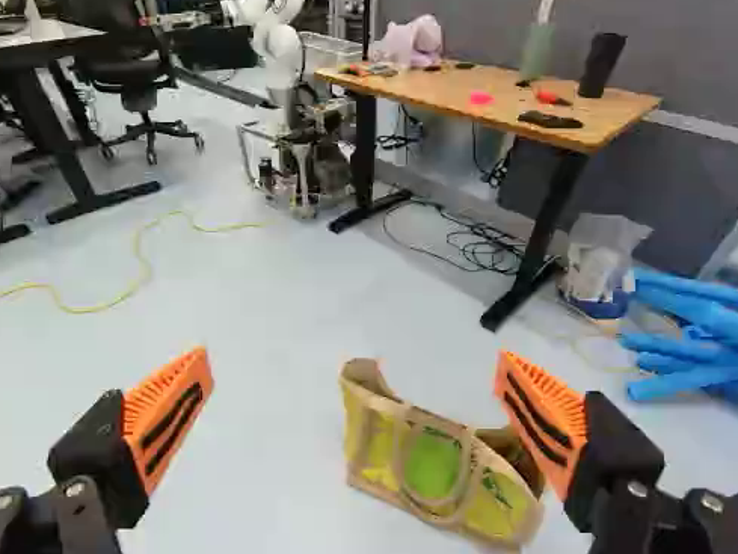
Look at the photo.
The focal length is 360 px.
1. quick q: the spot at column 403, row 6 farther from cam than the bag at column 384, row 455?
yes
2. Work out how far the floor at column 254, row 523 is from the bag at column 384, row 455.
about 35.4 cm
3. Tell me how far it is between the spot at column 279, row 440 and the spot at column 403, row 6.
about 177.9 cm
